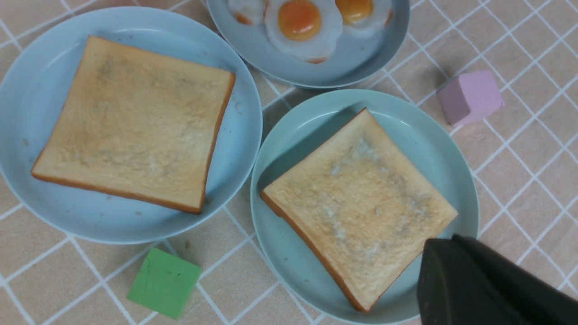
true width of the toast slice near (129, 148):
11.5 centimeters
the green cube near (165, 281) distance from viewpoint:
26.0 centimeters
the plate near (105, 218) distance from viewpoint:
29.5 centimeters
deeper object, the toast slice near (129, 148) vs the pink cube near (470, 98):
The pink cube
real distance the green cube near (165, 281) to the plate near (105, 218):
7.4 centimeters
